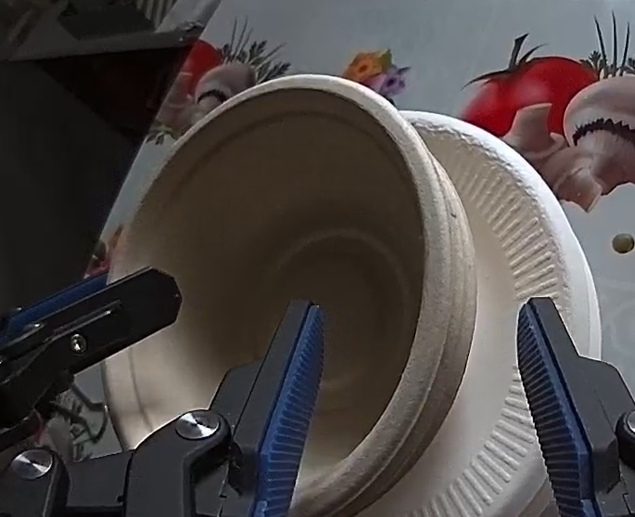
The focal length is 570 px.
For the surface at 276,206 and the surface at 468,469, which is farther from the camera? surface at 276,206
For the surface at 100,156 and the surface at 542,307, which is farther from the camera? surface at 100,156
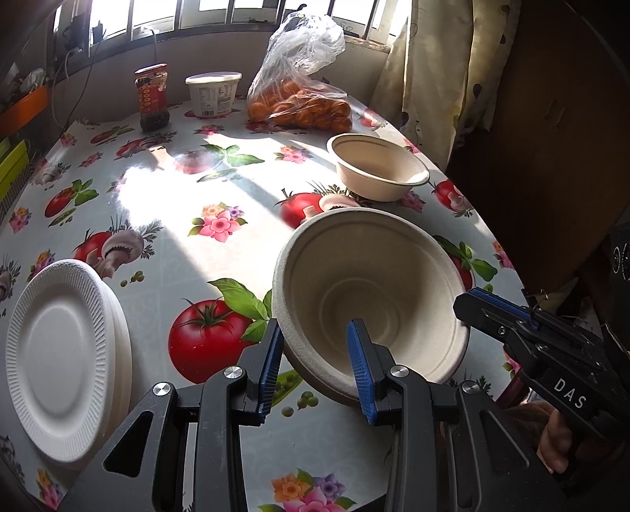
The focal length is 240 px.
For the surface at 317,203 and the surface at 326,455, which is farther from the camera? surface at 317,203
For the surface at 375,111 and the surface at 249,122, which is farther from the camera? surface at 375,111
